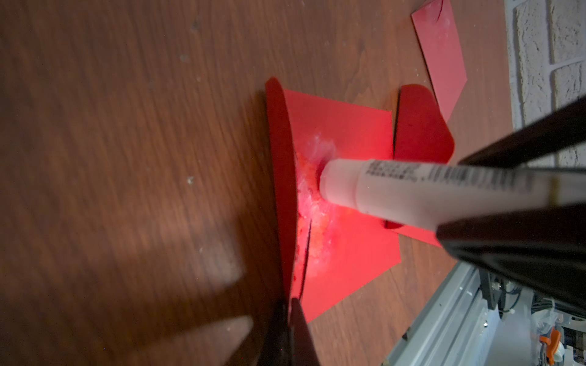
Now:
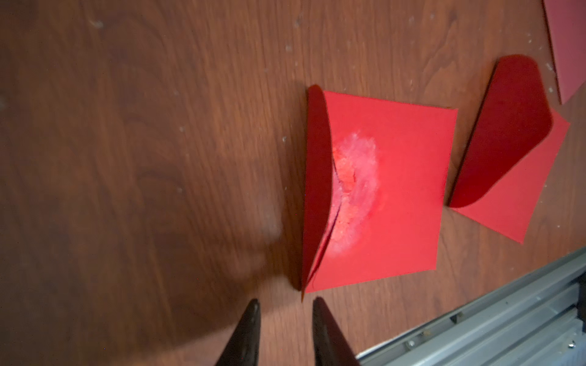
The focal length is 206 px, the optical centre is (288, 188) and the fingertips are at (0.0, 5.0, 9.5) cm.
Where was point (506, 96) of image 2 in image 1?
[413, 120]
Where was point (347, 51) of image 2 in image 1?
[264, 69]
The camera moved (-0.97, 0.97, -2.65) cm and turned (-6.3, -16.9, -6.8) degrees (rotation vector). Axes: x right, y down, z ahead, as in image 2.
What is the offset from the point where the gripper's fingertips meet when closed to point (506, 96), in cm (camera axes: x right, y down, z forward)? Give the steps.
In image 1: (413, 120)
Lens distortion: small
With the camera's turn undone = (413, 120) rotated by (6.3, 16.9, 6.8) degrees = (541, 94)
Parallax in x = 541 − 506 = 35 px
Pixels from centre = 541 − 288 = 253 px
Depth = (focal length × move right − pixels from centre × move ahead) / parallax = (206 × (-0.97) − 253 × (-2.65)) / 35 = (-199.82 − (-670.45)) / 35 = 470.63 / 35 = 13.4 cm
Right of the camera ≈ 14.2 cm
Down from the camera ≈ -5.7 cm
From the fingertips = (right, down, depth) − fingertips = (14.2, -5.7, 13.4) − (0.0, 5.0, 9.5) = (14.2, -10.7, 3.9) cm
Would the fingertips close on that exact spot? no
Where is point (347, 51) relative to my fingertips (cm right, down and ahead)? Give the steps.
In image 1: (264, 69)
Lens distortion: small, but non-square pixels can throw off triangulation
Depth ≈ 11.5 cm
Right of the camera ≈ 3.3 cm
Down from the camera ≈ -7.2 cm
From the fingertips = (right, down, depth) − fingertips = (3.3, -7.2, 11.5) − (0.0, 5.0, 9.5) = (3.3, -12.2, 2.0) cm
Would the fingertips close on that exact spot? no
